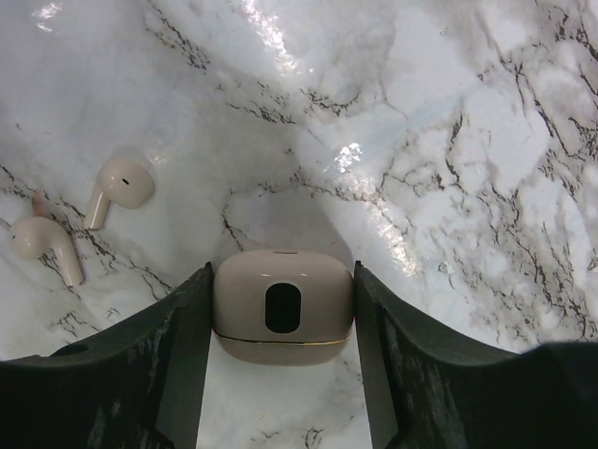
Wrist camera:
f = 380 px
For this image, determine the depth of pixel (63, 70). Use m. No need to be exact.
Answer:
around 0.13 m
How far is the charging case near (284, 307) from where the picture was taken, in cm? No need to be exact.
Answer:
around 13 cm
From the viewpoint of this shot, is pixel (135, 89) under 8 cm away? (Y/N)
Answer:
N
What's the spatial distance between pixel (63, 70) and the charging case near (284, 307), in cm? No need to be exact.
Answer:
around 11 cm
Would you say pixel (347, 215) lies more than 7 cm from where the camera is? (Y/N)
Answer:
Y
